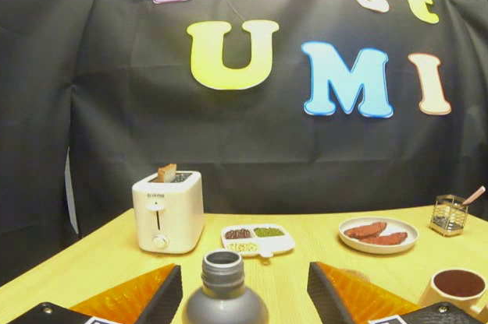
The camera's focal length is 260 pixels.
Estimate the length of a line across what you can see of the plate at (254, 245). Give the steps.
Real size ≈ 14.7 cm
Edges: (222, 240), (293, 240)
Apparent size = 293 - 222 = 71 px
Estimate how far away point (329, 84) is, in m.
0.755
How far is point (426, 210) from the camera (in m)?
0.657
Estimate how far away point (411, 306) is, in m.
0.079
